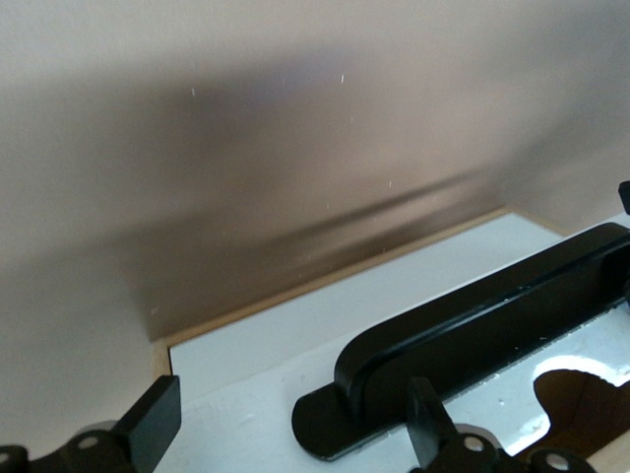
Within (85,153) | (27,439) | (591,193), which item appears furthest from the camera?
(591,193)

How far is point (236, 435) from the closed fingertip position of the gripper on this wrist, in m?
0.08

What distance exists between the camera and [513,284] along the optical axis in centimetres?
20.2

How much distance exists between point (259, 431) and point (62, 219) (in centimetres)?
16.7

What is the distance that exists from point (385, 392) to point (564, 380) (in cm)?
12.0

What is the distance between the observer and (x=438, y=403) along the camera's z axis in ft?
0.41

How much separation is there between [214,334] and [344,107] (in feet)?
0.63

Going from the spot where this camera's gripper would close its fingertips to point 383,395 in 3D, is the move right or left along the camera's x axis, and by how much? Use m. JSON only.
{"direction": "right", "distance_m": 0.045}

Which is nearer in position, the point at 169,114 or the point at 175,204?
the point at 169,114

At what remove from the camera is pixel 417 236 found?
353 millimetres

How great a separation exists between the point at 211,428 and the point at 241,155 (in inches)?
6.62

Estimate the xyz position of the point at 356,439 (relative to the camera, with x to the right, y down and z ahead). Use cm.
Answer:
(2.0, 10.4, 20.0)

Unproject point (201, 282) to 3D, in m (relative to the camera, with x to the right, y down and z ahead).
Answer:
(-0.084, 0.030, 0.276)

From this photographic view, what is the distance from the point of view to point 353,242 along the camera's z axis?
0.32 m

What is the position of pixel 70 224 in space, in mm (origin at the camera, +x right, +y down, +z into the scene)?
(-144, -10, 220)

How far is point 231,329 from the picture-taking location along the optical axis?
0.963 ft

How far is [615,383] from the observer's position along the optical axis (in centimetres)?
22.5

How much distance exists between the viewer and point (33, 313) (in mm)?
234

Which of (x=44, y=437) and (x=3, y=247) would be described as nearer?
(x=3, y=247)

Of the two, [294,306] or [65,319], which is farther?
[294,306]

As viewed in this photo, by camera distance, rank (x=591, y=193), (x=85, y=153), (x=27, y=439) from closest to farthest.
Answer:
(x=85, y=153) < (x=27, y=439) < (x=591, y=193)

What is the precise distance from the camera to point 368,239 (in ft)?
1.07

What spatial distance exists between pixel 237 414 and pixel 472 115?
28.5 cm

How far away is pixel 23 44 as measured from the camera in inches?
6.97

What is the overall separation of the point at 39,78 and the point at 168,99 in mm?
59

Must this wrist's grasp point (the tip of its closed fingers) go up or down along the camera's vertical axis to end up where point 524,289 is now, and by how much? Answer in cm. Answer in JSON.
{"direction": "up", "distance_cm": 3.7}

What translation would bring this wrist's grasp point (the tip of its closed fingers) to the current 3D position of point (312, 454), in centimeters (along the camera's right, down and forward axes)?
(0.7, 5.0, 3.4)
